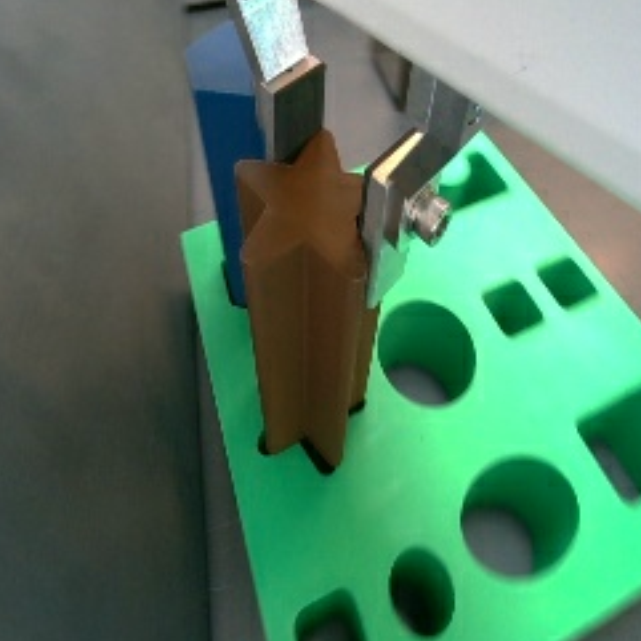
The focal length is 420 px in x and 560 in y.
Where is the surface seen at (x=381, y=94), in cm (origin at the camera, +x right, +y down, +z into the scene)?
(6.3, -17.7, 43.4)

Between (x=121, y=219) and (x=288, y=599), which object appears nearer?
(x=288, y=599)

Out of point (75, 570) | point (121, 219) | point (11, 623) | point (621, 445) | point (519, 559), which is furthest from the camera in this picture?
point (121, 219)

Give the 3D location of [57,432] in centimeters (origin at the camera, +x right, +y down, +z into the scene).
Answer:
(-12.1, 3.8, 18.6)

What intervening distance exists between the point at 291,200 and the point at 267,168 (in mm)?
16

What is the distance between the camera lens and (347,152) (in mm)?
388

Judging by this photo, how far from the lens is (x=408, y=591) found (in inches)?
8.44

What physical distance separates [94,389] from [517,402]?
21.6 centimetres

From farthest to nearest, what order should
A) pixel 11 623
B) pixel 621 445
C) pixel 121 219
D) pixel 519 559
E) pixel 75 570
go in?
pixel 121 219, pixel 621 445, pixel 519 559, pixel 75 570, pixel 11 623

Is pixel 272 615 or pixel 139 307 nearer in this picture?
pixel 272 615

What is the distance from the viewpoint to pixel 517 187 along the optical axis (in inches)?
11.39

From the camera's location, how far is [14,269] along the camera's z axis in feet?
0.66

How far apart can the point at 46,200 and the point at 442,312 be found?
0.771ft

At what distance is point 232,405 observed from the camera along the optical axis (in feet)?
0.69

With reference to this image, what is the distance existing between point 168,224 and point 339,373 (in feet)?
0.72

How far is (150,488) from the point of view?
212 mm

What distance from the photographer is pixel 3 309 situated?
0.622 ft

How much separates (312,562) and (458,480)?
0.240ft

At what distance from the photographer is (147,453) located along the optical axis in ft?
0.72

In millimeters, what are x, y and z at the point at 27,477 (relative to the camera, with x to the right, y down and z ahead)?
(-123, 49, 169)

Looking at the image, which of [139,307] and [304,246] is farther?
[139,307]

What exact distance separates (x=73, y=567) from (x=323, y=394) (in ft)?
0.39

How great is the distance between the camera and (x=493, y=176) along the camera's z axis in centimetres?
30.2
